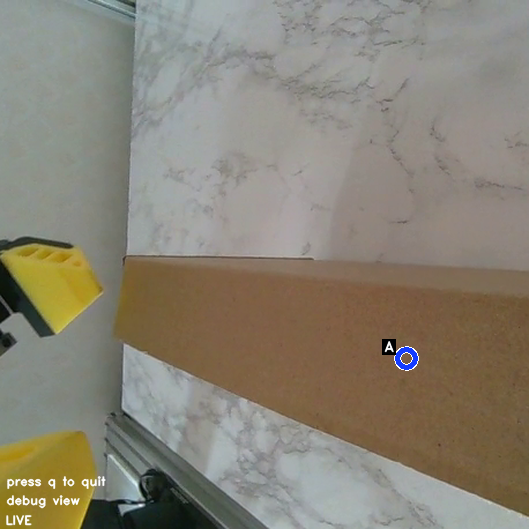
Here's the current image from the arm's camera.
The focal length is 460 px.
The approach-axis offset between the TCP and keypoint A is 3.4cm.
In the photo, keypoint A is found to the right of the gripper.
